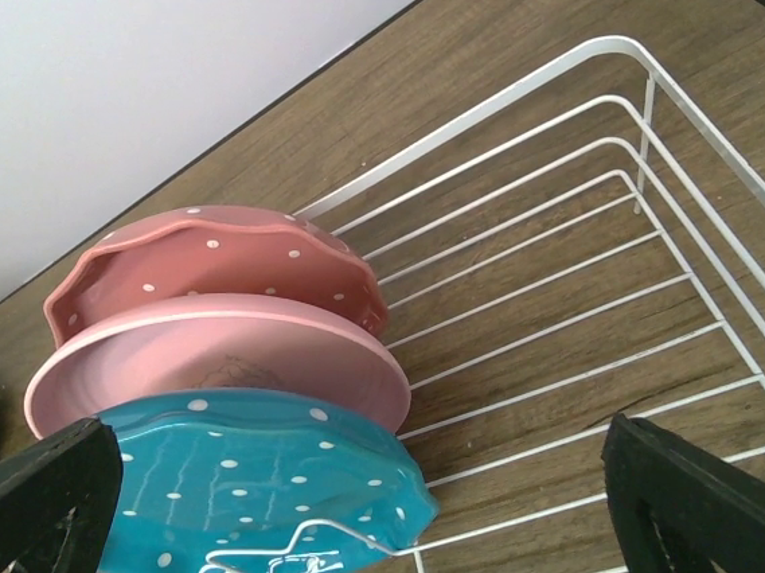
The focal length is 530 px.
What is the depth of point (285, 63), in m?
0.614
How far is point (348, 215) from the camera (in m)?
0.462
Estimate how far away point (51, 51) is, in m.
0.538
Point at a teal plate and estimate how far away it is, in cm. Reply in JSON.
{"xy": [230, 466], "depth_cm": 22.2}
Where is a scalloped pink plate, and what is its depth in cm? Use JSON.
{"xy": [215, 248], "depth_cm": 26.3}
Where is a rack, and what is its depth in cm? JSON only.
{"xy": [723, 273], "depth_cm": 26.5}
